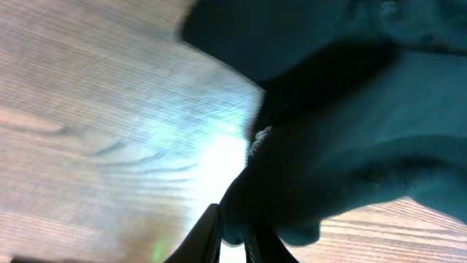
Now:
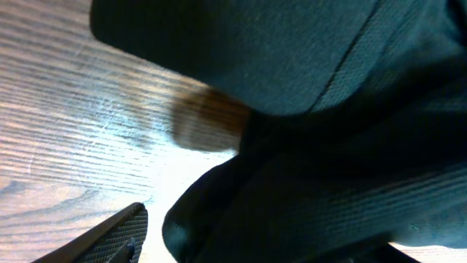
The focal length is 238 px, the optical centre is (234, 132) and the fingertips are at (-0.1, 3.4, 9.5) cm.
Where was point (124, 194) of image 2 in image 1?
[180, 158]
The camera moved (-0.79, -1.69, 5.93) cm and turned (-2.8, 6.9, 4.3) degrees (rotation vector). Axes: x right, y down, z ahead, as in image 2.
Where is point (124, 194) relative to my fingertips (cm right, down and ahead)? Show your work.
In image 1: (180, 158)
Lens distortion: small
Corrected for the turn = (180, 158) rotated by (2.8, -6.9, -4.3) degrees = (151, 152)
Shift in y = 152 - 194 = -42 px
Pixels from centre = 152 - 132 = 20 px
Depth = (focal length × move down - pixels from centre × move ahead) / shift = (238 × (-1.69) - 20 × 5.93) / (-42) = (-402.22 - 118.6) / (-42) = -520.82 / (-42) = 12.4 cm
Right of the camera = (x - centre x) × depth / focal length = (124 - 234) × 12.4 / 238 = -5.7 cm
Down from the camera = (y - centre y) × depth / focal length = (194 - 132) × 12.4 / 238 = 3.2 cm
From the fingertips = (right, down, depth) - fingertips = (-5.7, 3.2, 12.4) - (-0.1, 3.4, 9.5) = (-5.6, -0.2, 2.9) cm
Between the fingers? no
